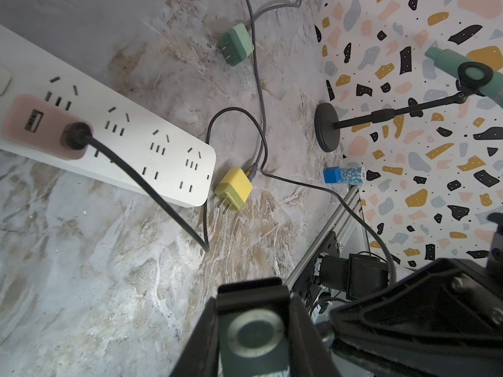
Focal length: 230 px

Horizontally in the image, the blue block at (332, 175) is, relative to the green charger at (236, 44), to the right.
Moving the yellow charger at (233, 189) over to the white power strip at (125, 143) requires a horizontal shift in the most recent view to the left.
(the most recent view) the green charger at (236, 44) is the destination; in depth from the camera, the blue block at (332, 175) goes closer
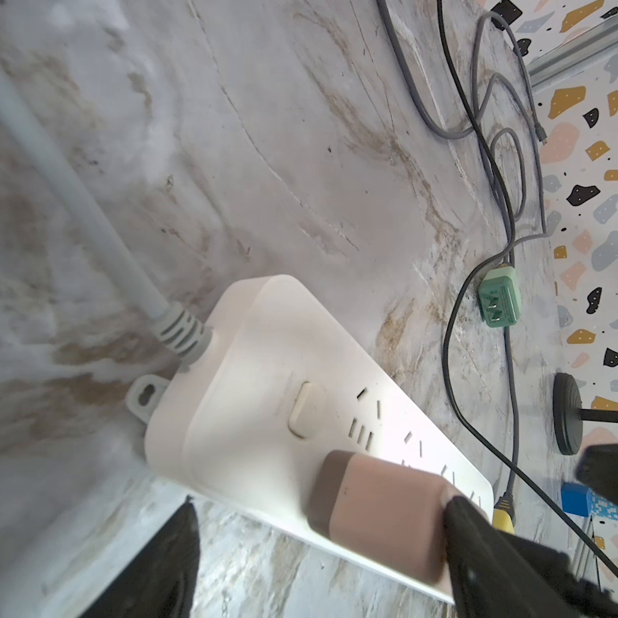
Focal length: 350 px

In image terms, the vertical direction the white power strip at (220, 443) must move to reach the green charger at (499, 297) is up.
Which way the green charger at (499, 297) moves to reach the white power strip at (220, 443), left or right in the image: left.
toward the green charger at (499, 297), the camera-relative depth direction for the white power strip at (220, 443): farther
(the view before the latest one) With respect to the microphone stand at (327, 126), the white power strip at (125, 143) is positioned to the left in the frame.
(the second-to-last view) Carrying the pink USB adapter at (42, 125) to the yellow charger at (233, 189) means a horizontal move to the right in the frame.
